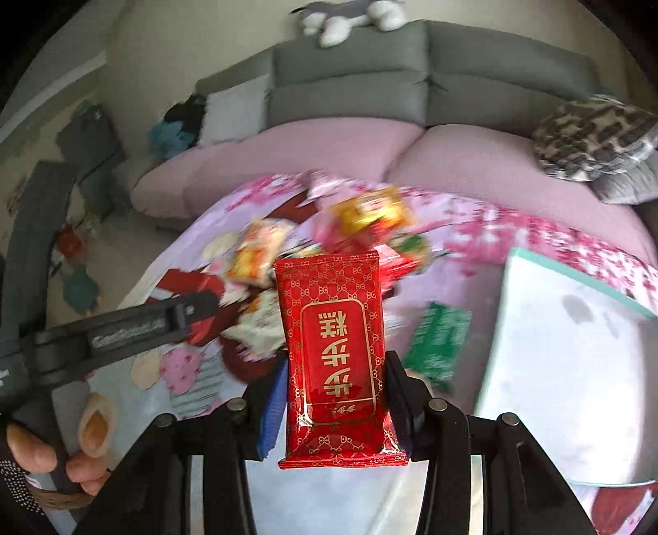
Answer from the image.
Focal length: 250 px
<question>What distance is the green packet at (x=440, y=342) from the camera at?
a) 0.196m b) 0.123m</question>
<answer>a)</answer>
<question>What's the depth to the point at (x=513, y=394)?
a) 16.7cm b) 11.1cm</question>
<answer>a)</answer>
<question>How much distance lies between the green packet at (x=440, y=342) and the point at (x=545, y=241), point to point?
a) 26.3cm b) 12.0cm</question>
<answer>a)</answer>
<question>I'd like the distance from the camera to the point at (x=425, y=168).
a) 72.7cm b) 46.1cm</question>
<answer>b)</answer>
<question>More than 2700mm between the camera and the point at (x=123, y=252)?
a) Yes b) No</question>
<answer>b)</answer>
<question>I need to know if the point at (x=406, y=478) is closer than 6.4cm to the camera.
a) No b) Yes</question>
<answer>a)</answer>
